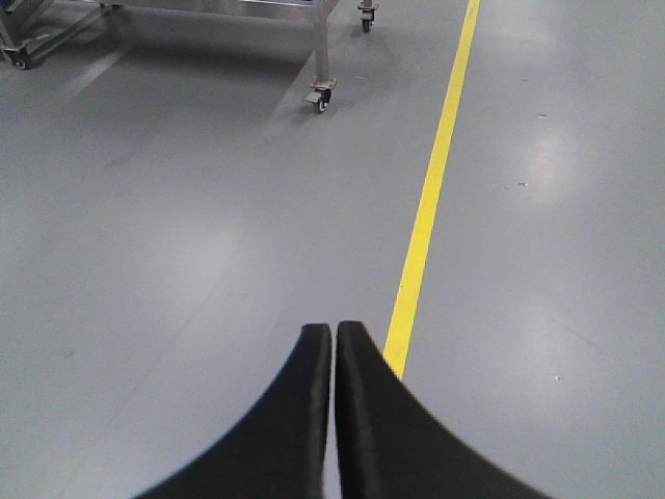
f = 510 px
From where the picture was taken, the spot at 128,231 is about 1.57 meters away.
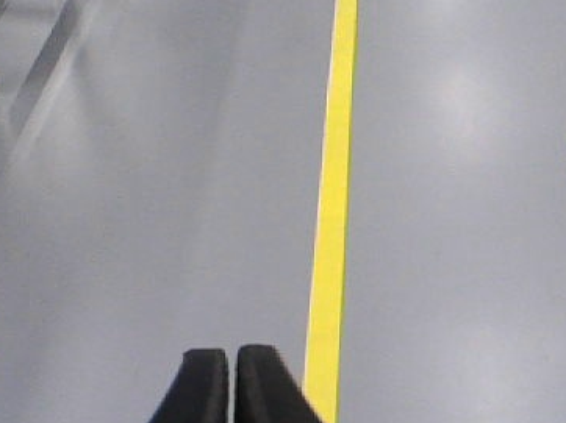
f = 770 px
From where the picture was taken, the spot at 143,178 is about 1.50 meters away.
